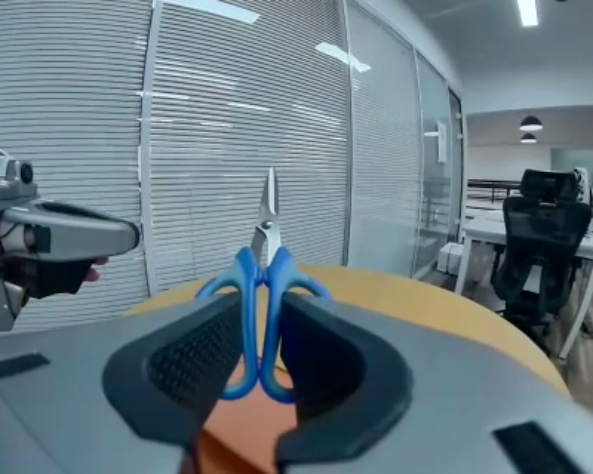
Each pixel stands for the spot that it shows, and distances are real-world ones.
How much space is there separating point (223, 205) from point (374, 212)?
108.5 cm

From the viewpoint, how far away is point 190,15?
1.830 ft

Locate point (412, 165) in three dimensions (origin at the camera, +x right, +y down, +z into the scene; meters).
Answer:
(1.054, -0.600, 1.836)

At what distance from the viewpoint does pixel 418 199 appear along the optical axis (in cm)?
204.2

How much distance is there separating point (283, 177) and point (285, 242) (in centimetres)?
32.4

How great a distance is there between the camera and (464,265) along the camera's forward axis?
150.7 cm

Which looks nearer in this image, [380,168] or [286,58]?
[286,58]

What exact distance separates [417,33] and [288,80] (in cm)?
206.0

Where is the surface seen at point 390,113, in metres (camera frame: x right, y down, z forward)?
(0.747, -0.907, 1.488)

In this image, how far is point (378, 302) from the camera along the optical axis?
672 millimetres

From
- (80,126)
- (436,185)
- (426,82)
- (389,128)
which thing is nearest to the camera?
(80,126)

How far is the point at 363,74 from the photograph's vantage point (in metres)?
1.223

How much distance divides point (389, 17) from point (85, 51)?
87.94 inches

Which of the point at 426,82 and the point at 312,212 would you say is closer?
the point at 312,212

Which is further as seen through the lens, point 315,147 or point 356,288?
point 315,147

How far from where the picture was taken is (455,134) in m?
2.736

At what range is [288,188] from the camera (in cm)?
106.1

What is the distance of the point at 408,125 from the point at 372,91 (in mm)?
581

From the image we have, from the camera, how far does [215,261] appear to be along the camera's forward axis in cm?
92.2

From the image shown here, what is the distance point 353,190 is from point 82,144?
53.68 inches

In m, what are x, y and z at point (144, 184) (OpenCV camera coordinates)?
(-0.538, -0.169, 0.670)

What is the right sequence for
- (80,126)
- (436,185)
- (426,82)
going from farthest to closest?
(436,185) → (426,82) → (80,126)

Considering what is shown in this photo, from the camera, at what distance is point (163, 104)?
2.064ft
